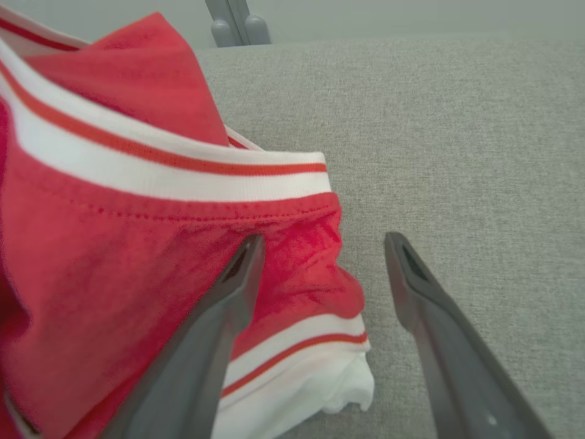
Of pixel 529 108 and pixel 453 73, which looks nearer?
pixel 529 108

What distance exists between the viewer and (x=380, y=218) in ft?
0.54

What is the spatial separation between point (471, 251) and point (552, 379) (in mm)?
63

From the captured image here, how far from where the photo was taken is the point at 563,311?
12.8 centimetres

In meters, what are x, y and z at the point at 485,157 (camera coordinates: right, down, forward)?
(0.117, -0.038, 0.173)

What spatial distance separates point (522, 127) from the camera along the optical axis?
180mm

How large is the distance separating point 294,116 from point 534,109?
6.37 inches

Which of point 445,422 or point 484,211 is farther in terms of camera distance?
point 484,211

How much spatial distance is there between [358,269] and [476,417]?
0.327 feet

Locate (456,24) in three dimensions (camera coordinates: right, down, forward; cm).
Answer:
(28.6, -34.1, 49.8)

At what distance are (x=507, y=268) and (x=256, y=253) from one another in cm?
12.6

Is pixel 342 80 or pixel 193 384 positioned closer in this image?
pixel 193 384

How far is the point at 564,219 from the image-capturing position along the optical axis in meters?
0.15

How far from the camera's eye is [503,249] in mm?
145

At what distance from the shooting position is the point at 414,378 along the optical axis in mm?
127

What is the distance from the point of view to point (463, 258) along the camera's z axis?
0.482ft

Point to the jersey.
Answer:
(75, 244)

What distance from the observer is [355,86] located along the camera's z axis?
8.78 inches
